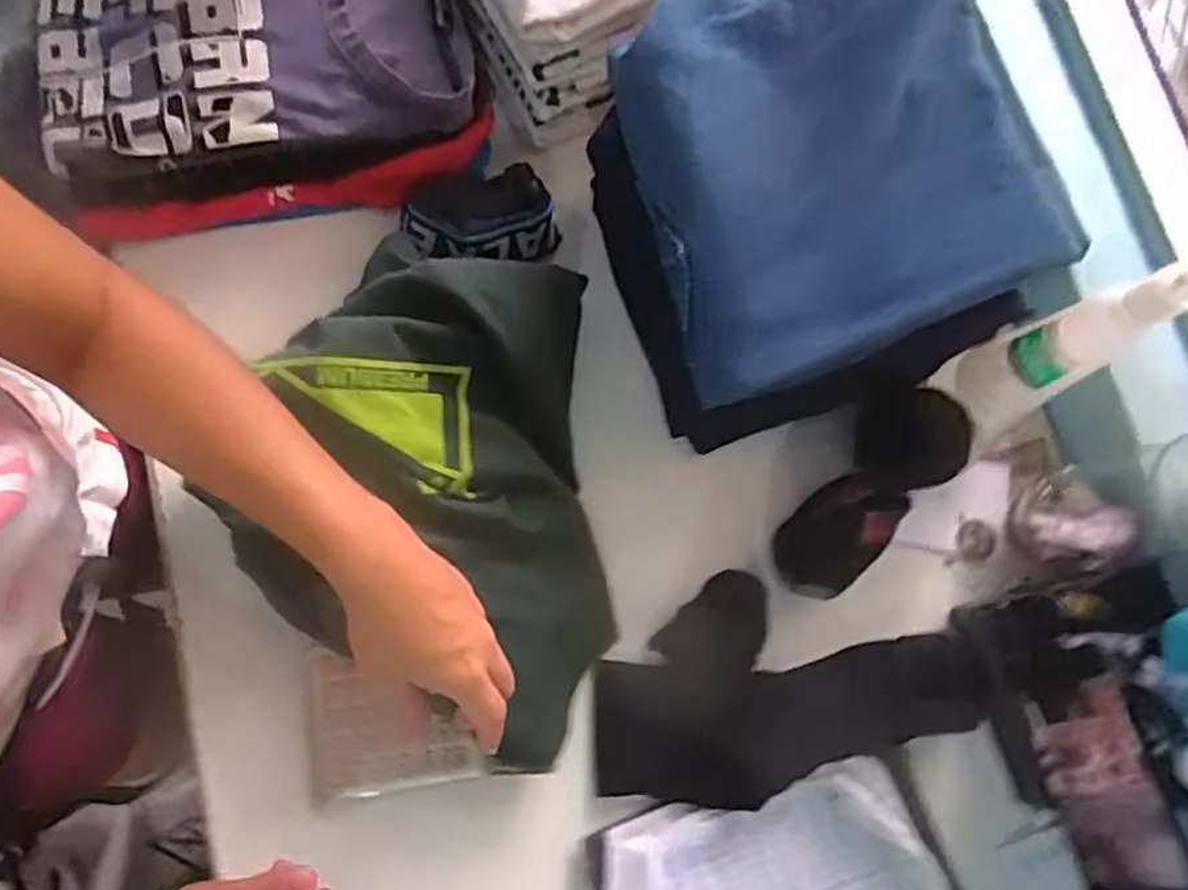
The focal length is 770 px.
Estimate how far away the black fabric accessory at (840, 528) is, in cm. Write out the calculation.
Opposite edges: (784, 586), (885, 486)
True span ~ 10.3 cm
Apparent span = sqrt((885 - 784)**2 + (586 - 486)**2) = 142 px
Distance from the camera = focal length * true span / apparent span = 770 * 10.3 / 142 = 55.9 cm
